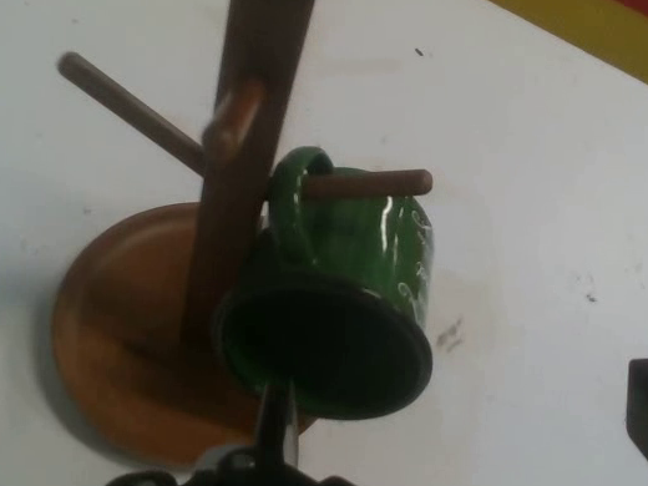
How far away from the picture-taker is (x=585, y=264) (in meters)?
0.49

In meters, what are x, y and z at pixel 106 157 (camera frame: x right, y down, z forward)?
(-0.127, -0.050, 0.446)

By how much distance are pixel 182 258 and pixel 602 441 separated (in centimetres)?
25.3

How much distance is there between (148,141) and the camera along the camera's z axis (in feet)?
1.51

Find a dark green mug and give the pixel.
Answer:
(362,234)

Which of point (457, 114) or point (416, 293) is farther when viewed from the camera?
point (457, 114)

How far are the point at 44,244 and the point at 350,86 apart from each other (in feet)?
0.78

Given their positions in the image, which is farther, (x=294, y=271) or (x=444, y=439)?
(x=444, y=439)

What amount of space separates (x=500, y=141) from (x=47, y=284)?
0.32 metres

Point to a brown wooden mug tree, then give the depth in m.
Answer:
[251, 117], 0.203 m

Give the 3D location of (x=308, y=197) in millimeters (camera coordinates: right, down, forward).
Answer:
(-6, -17, 281)

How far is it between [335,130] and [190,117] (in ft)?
0.31

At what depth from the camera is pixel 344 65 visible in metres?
0.54

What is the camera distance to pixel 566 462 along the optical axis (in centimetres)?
40.9

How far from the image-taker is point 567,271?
19.00 inches

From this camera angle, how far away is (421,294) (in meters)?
0.30

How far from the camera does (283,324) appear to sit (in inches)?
13.26

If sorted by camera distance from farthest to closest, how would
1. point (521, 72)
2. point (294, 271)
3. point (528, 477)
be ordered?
point (521, 72) > point (528, 477) > point (294, 271)

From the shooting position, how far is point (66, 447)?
13.84 inches
